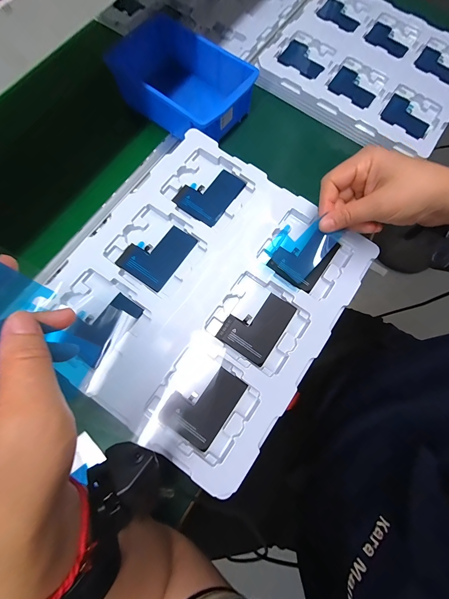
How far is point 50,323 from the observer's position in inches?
5.88

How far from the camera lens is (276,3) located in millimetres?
483

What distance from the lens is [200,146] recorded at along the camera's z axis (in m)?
0.32

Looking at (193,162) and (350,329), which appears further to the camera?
(350,329)

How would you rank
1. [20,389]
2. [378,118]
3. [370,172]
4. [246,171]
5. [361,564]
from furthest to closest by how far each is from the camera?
[378,118], [246,171], [370,172], [361,564], [20,389]

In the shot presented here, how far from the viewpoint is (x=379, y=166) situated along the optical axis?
234 millimetres

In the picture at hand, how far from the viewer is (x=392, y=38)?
1.526 feet

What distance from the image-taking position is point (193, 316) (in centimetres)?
27.4

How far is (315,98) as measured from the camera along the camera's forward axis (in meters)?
0.42

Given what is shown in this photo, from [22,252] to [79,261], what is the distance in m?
0.32

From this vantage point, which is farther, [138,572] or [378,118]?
[378,118]

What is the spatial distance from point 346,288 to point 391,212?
0.290ft

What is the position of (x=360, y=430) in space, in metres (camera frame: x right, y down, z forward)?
(0.147, 0.142, 0.278)

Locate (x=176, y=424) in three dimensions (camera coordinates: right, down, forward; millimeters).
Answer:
(-47, 123, 253)

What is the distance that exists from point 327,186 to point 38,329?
0.27m

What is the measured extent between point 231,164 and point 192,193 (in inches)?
2.45

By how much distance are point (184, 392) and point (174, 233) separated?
179 mm

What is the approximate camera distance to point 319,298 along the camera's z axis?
0.949ft

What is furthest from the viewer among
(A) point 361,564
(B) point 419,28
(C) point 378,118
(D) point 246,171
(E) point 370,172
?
(B) point 419,28

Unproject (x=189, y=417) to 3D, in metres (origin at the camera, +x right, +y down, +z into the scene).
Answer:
(-0.035, 0.118, 0.257)

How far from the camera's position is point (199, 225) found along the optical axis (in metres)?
0.30

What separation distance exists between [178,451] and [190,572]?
0.11m
